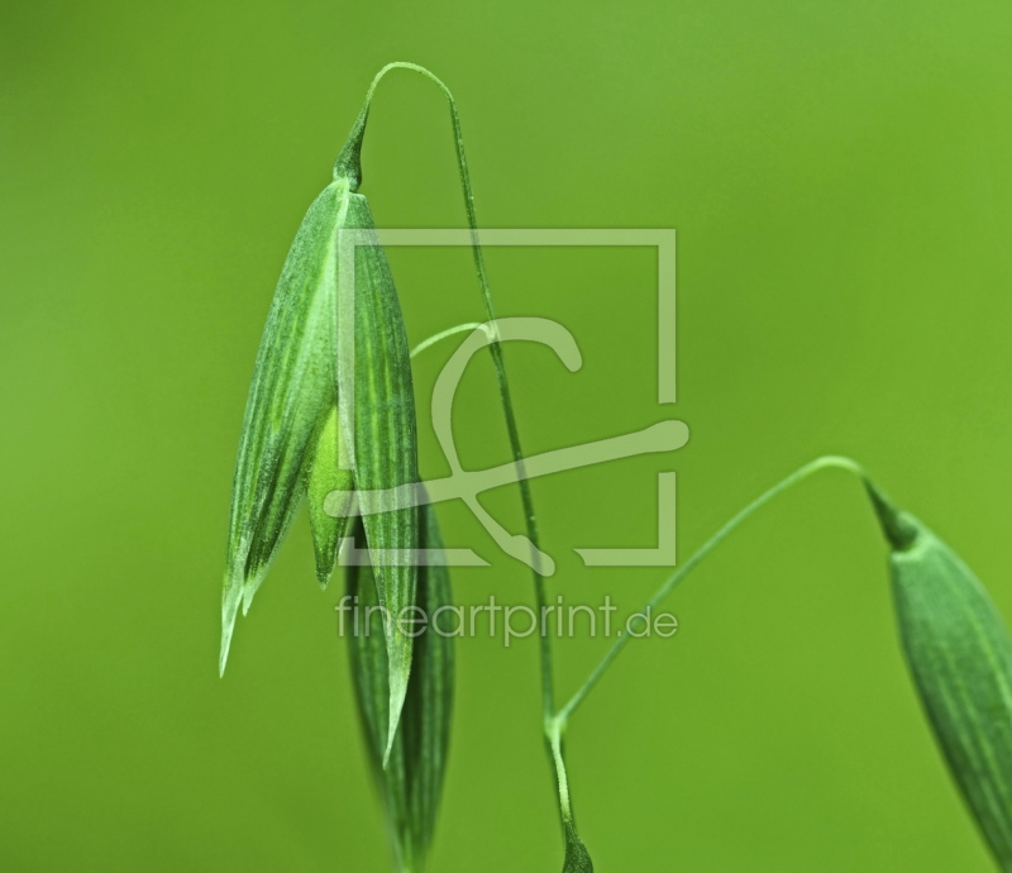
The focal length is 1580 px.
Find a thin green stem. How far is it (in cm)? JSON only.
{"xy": [700, 559], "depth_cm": 6.3}
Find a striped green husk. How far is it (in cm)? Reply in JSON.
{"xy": [385, 429], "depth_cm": 6.0}
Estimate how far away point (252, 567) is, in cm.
6.0
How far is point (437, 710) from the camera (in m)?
0.068
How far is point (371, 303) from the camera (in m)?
0.061
